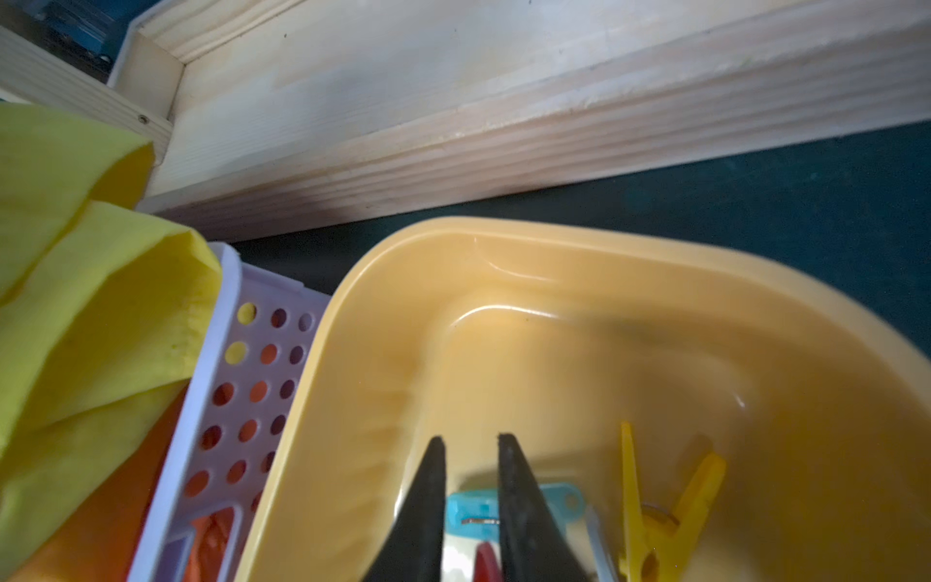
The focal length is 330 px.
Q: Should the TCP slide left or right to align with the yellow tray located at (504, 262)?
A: right
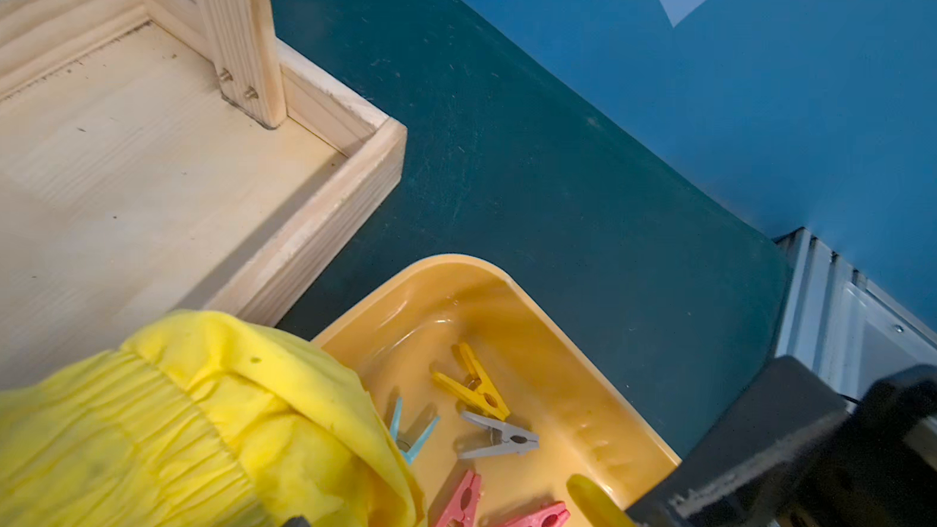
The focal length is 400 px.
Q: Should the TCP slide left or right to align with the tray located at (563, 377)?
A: right
